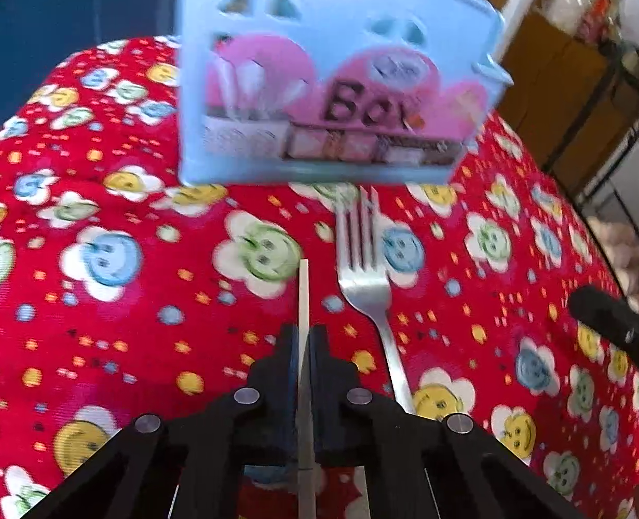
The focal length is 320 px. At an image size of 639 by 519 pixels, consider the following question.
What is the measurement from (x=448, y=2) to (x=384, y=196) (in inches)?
4.53

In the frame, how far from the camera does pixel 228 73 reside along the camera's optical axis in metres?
0.119

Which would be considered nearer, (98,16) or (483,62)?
(483,62)

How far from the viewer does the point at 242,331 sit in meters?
0.130

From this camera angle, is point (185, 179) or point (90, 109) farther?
point (90, 109)

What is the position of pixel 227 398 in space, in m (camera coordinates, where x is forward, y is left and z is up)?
(0.076, 0.024, -0.037)

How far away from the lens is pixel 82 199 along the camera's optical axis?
0.151m

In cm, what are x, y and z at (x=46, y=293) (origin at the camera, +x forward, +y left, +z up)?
(10.5, 12.3, -1.7)

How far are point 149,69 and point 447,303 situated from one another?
0.322 meters

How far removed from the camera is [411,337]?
14.7cm

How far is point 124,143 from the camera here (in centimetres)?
18.3

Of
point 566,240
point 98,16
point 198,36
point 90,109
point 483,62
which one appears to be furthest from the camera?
point 98,16

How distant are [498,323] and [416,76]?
0.141 m

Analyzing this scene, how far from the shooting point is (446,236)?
0.186 m

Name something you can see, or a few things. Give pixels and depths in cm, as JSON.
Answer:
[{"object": "pale chopstick", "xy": [304, 294], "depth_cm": 13.6}, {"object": "blue utensil box", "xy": [329, 65], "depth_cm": 12.2}, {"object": "red patterned tablecloth", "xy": [80, 310], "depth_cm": 11.0}, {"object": "metal fork", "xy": [368, 289], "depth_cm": 15.3}]

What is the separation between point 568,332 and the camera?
16.9 cm

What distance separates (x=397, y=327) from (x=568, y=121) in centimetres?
93.1

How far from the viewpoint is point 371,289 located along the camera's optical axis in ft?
0.502
